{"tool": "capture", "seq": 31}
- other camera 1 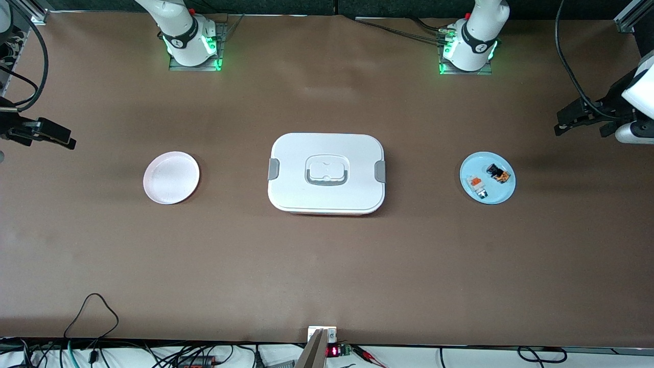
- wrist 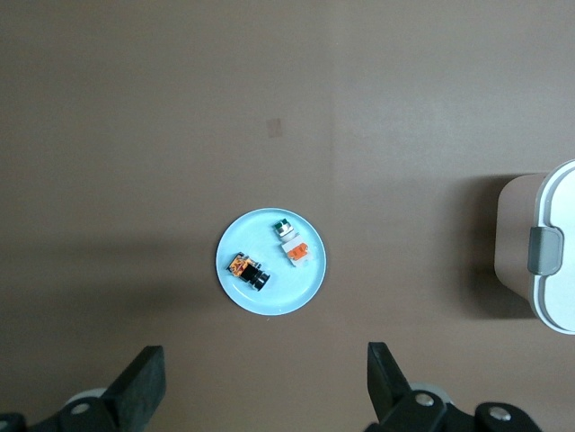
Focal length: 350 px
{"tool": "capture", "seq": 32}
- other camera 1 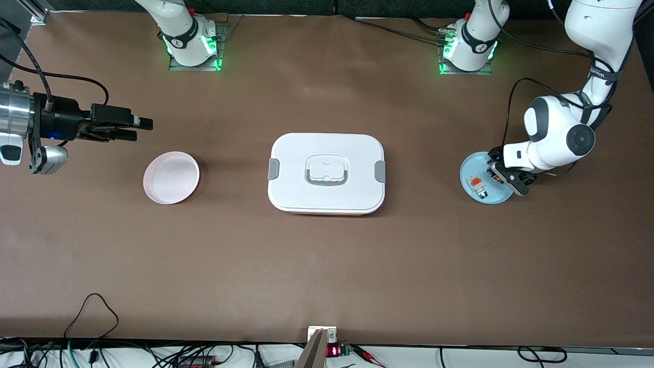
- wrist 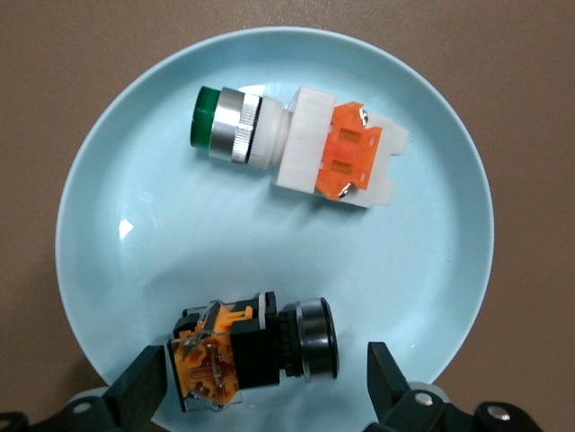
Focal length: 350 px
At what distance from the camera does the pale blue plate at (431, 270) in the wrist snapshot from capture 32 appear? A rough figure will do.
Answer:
approximately 7 inches
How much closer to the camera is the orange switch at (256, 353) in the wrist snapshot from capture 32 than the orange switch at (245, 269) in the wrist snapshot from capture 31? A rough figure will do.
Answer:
17 inches
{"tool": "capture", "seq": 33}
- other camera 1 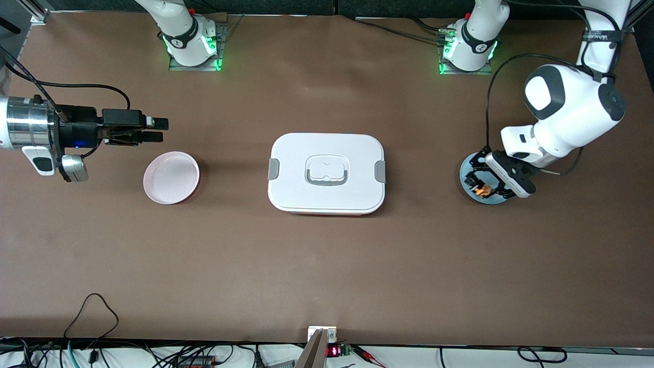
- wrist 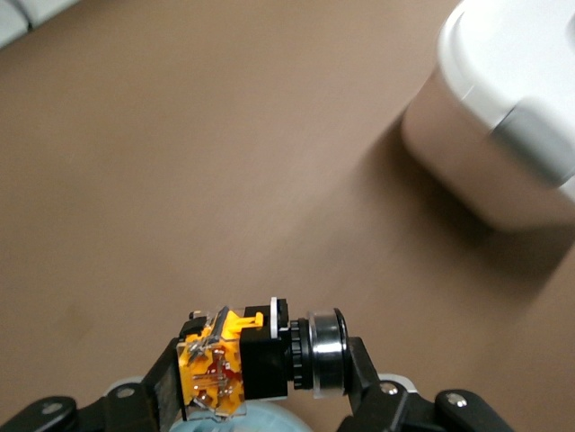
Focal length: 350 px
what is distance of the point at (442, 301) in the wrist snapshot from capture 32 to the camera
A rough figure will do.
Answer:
approximately 7 inches
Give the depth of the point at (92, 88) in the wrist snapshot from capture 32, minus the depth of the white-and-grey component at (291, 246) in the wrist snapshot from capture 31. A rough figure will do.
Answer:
-17 inches
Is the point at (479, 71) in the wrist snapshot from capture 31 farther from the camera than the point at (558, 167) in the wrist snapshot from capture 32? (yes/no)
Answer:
yes
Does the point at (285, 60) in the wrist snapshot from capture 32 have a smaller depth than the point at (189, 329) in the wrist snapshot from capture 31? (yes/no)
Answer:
yes
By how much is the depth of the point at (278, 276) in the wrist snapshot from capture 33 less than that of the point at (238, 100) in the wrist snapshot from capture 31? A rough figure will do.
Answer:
8 inches
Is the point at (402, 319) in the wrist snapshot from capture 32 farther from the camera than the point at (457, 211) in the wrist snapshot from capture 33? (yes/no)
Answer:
no
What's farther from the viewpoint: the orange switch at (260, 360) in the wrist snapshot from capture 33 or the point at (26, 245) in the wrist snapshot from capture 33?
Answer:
the point at (26, 245) in the wrist snapshot from capture 33
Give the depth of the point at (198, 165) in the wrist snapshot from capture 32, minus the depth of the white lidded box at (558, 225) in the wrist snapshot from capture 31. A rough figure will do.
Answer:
-12 inches
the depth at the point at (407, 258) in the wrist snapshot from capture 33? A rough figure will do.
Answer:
approximately 15 inches
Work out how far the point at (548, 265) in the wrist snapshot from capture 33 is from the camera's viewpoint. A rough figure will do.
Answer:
approximately 16 inches
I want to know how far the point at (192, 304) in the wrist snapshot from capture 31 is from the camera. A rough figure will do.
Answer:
approximately 24 inches
